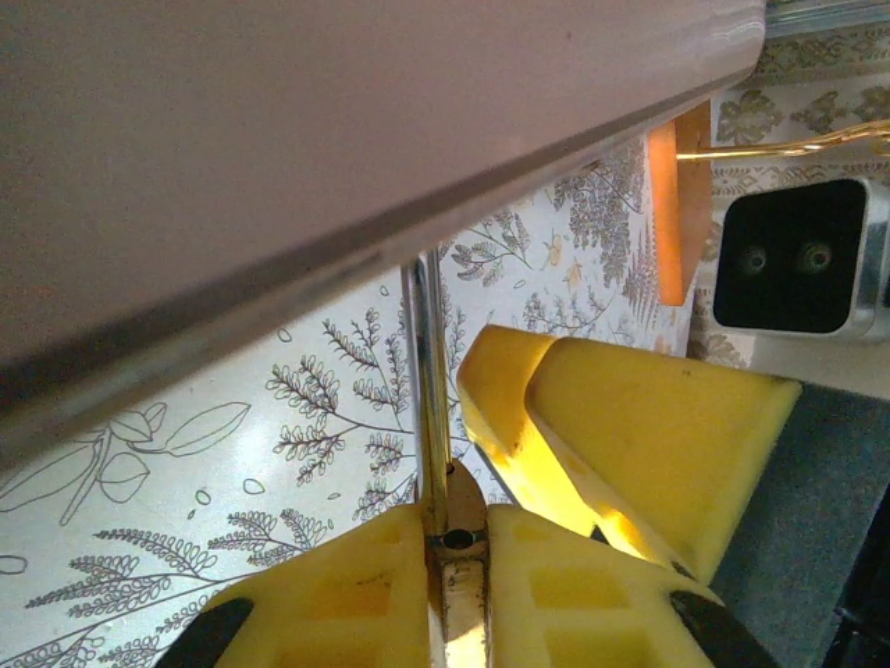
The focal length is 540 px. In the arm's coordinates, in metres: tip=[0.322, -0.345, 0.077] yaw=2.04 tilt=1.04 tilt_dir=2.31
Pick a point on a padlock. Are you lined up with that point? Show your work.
Padlock: at (459, 592)
Spot straight below the gripper: (238, 457)
Offset right in the image ≈ -0.009 m (as if seen from straight overhead; perspective puts the point's pixel right of the landing spot)
Offset up in the image ≈ -0.003 m
Image right, in the arm's axes = (cos(yaw), sin(yaw)) = (cos(2.04), sin(2.04)) = (-0.452, 0.892)
Image up, in the arm's axes = (-sin(yaw), cos(yaw)) = (-0.892, -0.452)
Move = offset right × image right + offset up × image up = -0.009 × (-0.452, 0.892) + (-0.003) × (-0.892, -0.452) = (0.007, -0.007) m
Target = tip + move = (0.322, -0.345) + (0.007, -0.007) = (0.329, -0.352) m
Distance to move = √(0.007² + (-0.007)²) = 0.010 m
Lined up (within 0.02 m)? 0.010 < 0.02, so yes
